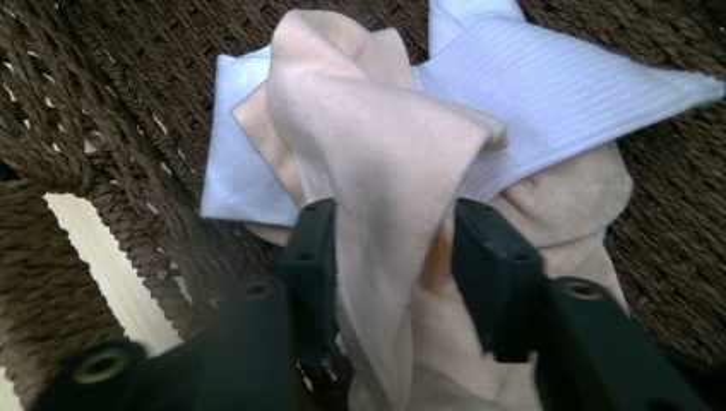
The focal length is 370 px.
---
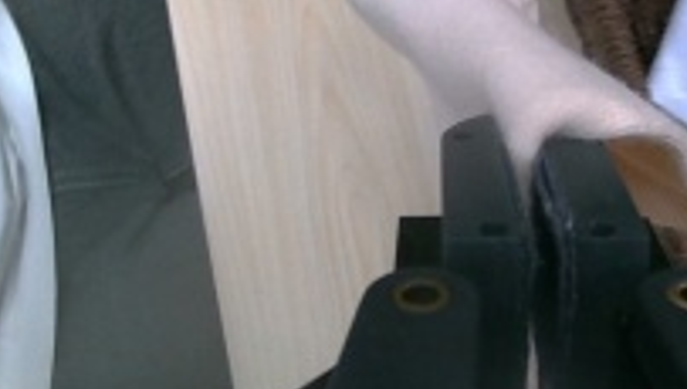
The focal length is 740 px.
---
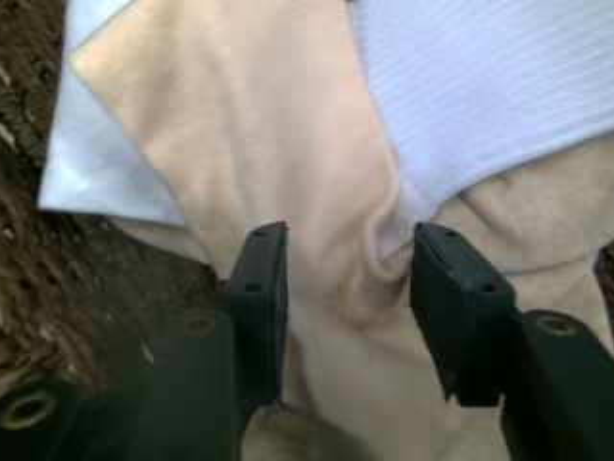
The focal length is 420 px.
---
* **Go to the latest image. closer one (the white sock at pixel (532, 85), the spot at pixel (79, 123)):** The white sock at pixel (532, 85)
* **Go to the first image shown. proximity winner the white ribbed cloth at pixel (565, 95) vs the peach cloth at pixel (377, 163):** The peach cloth
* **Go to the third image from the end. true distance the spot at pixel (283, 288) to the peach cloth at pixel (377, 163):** 0.04m
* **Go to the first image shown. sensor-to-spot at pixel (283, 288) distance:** 0.07m
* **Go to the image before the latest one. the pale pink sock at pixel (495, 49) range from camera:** 0.12m
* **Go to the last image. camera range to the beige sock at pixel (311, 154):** 0.12m
